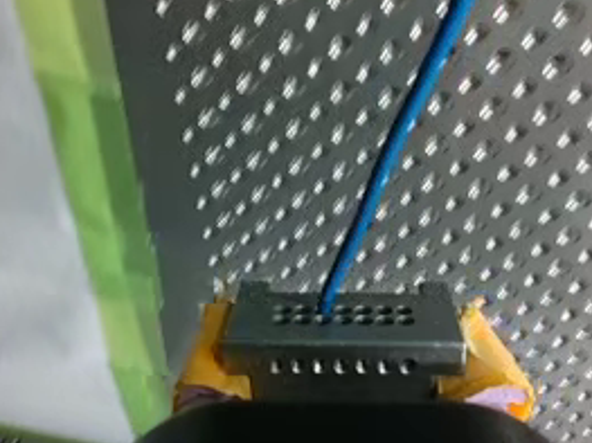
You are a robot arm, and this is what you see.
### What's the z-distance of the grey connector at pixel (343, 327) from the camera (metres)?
0.120 metres

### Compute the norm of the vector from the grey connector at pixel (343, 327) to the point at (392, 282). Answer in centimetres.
22.2 centimetres

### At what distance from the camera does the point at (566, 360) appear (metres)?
0.343 metres

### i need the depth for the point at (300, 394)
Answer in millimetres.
122 millimetres

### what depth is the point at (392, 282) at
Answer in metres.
0.338 metres

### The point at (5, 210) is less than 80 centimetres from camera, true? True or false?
True

